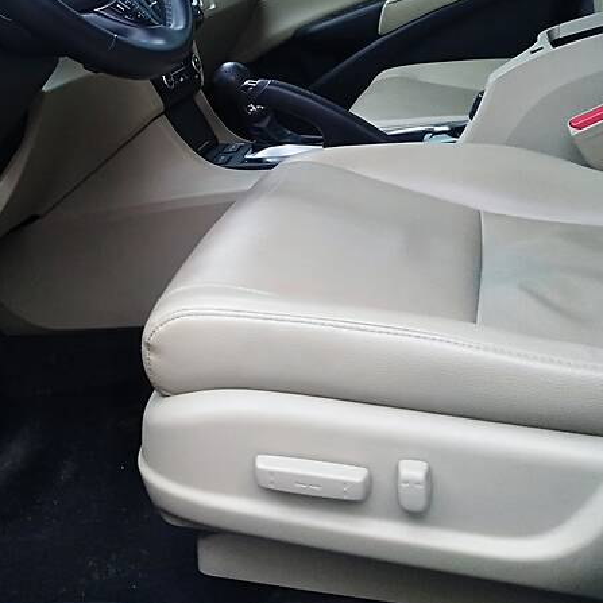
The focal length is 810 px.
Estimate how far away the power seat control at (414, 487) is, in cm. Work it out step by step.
Endpoints: (414, 459), (414, 515)
True size ≈ 3.5 cm
Apparent size = 515 - 459 = 56 px
Depth = focal length · true size / apparent size = 810 · 3.5 / 56 = 50.6 cm
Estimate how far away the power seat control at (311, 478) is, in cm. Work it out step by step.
Endpoints: (254, 470), (369, 486)
True size ≈ 7.8 cm
Apparent size = √((369 - 254)² + (486 - 470)²) = 116 px
Depth = focal length · true size / apparent size = 810 · 7.8 / 116 = 54.5 cm
